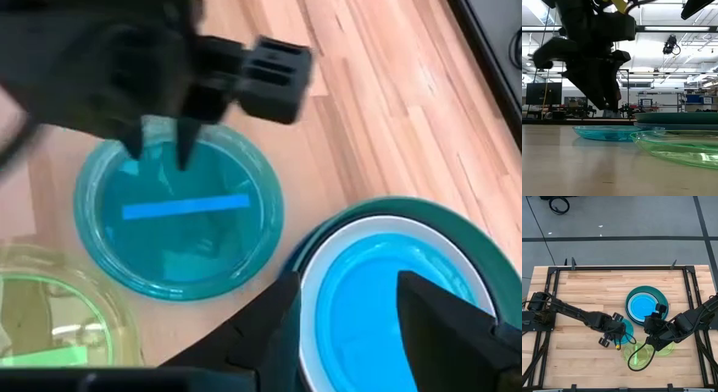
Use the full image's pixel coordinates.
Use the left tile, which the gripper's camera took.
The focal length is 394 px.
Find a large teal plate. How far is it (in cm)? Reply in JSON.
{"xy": [485, 270], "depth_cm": 36.3}
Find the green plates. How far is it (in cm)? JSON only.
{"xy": [20, 319], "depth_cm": 25.1}
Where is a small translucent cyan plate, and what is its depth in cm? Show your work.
Pixel: (180, 221)
Edges: (73, 198), (283, 224)
Size in pixels = √((283 - 73)² + (224 - 198)²) = 212 px
Actual size ≈ 16.3 cm
Distance from the camera = focal length · actual size / size in pixels = 394 · 16.3 / 212 = 30.3 cm
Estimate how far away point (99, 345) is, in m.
0.262
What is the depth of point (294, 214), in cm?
35.4
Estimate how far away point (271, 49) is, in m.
0.215
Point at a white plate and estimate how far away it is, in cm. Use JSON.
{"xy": [314, 350], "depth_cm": 27.9}
